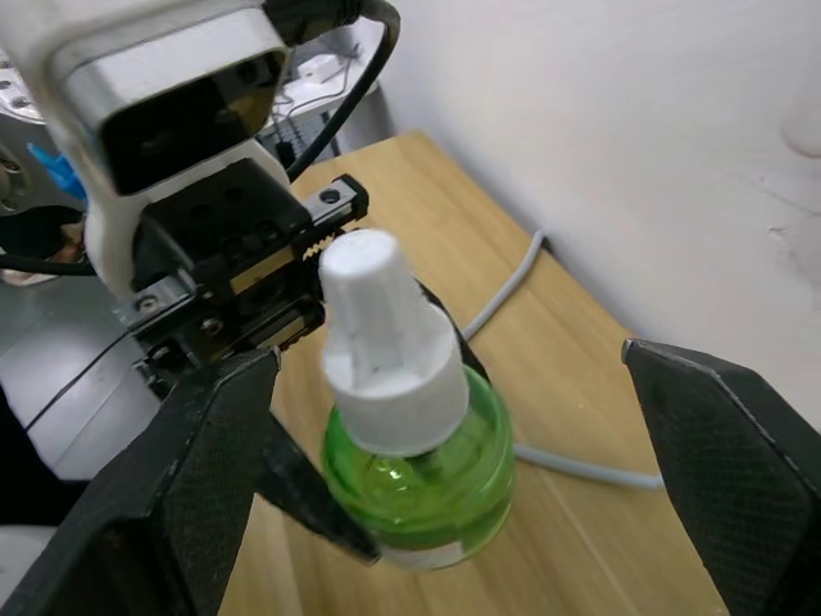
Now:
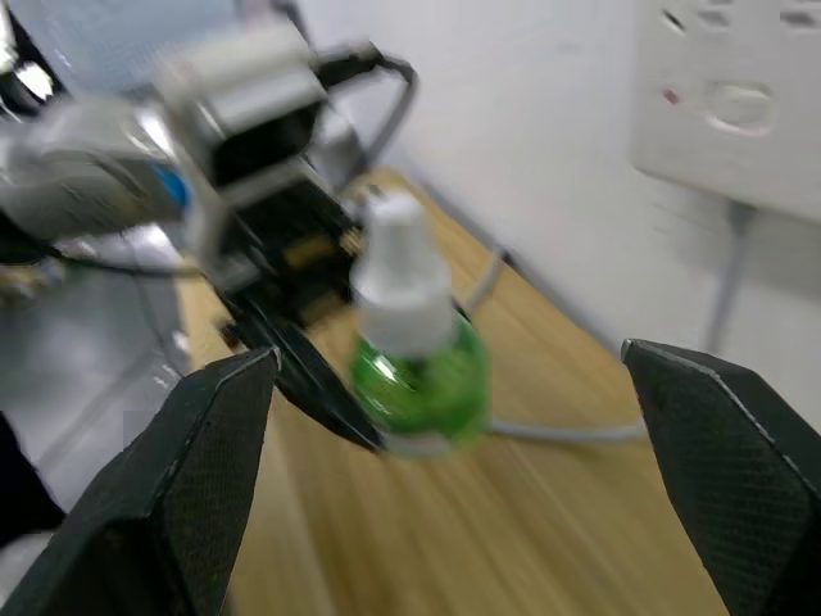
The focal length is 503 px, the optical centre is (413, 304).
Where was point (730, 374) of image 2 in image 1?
on the gripper
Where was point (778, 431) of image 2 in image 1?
on the gripper
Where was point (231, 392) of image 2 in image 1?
on the gripper
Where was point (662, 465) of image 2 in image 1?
on the gripper
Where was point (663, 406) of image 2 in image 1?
on the gripper
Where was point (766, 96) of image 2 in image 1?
out of view
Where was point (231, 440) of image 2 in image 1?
on the gripper
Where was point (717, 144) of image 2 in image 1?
out of view
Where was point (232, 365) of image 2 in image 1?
on the gripper
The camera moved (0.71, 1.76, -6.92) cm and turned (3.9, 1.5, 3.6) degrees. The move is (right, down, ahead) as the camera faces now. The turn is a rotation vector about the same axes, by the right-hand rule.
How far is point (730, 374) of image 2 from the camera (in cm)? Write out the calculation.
In image 1: it moves with the camera, so can't triangulate
Depth ≈ 7.5 cm
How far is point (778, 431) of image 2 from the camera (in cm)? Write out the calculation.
In image 1: it moves with the camera, so can't triangulate
Depth ≈ 6.4 cm
